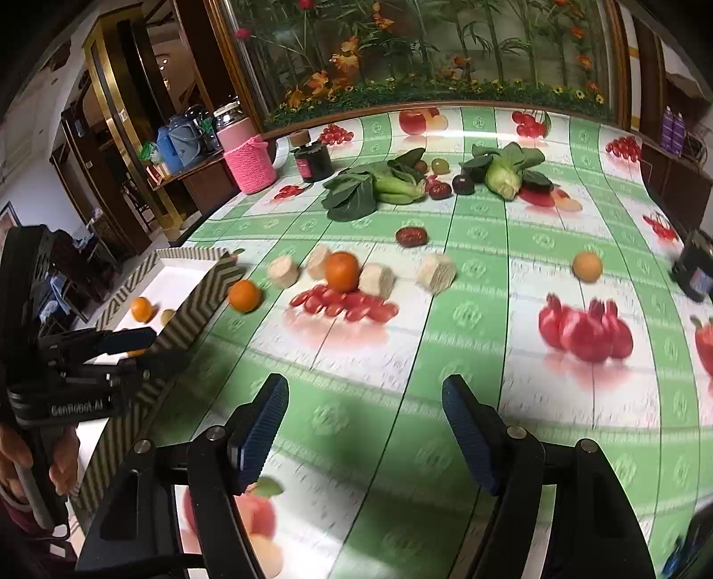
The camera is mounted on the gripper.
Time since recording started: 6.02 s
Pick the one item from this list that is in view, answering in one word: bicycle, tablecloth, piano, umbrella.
Tablecloth

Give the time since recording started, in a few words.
6.02 s

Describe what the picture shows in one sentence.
A gripper's two black jaws reach over a table with a green and white fruit-patterned cloth, on which there are leafy green vegetables, orange fruits and pale cut chunks, with a second gripper held at the left.

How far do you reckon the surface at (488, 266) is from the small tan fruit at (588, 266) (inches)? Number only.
3.5

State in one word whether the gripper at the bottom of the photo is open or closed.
Open

